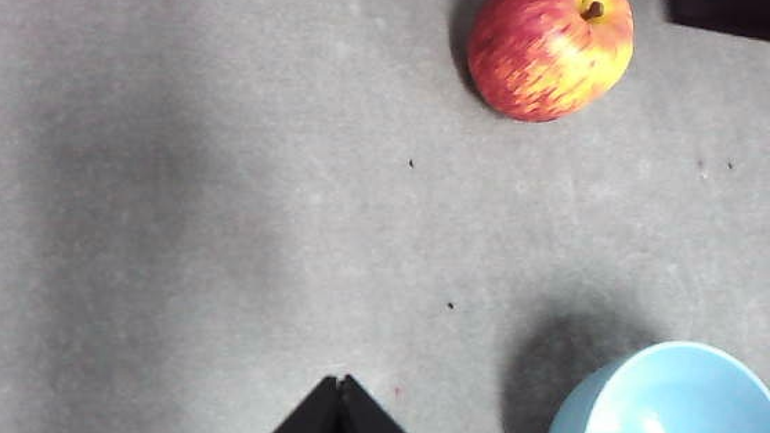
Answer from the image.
Could you tell me the side and height adjustment to line the gripper up with the apple near (550, 39)? [cm]
Answer: 9.2 right / 6.9 up
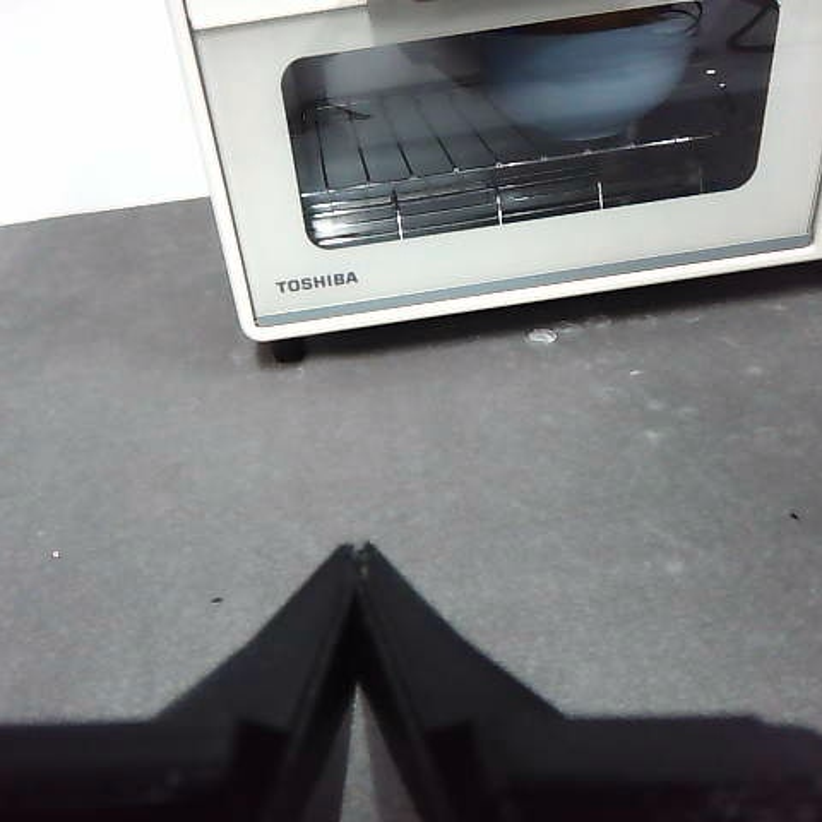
Could you tell me the side and height adjustment to line the gripper up with the blue bowl near (565, 84)? [cm]
Answer: 9.4 right / 8.6 up
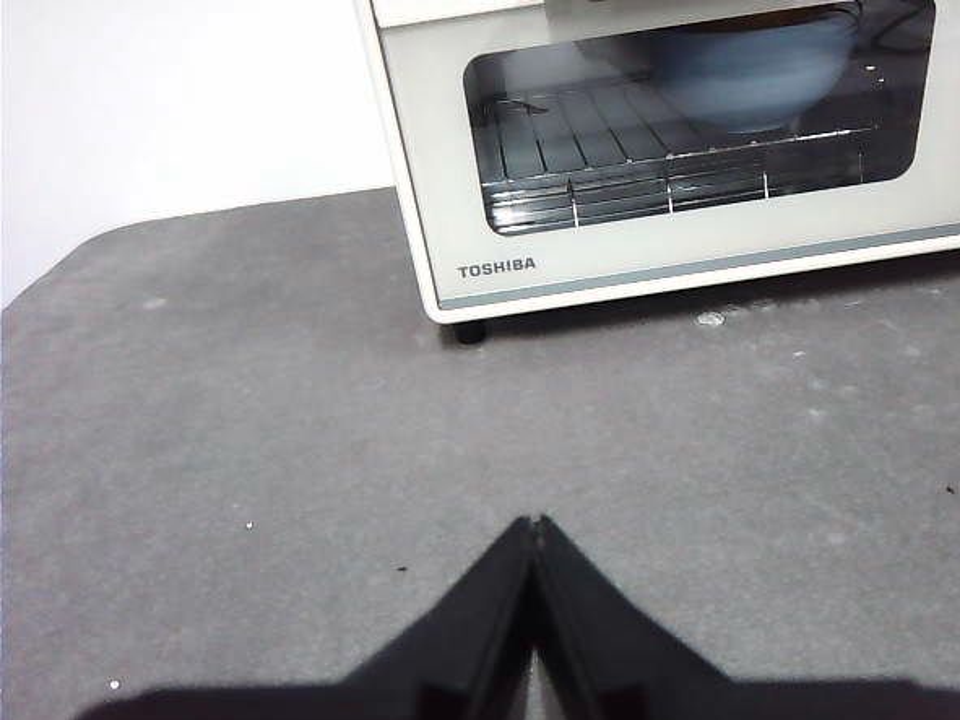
Could you tell me the side and height adjustment to line the gripper up with the blue bowl near (752, 80)? [cm]
Answer: 10.4 right / 8.6 up
